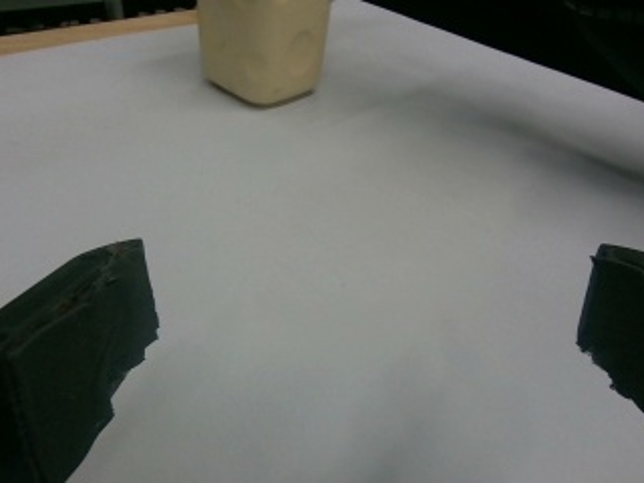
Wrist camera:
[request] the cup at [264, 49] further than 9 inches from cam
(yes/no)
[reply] yes
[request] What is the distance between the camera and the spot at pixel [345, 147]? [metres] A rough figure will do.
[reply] 0.32
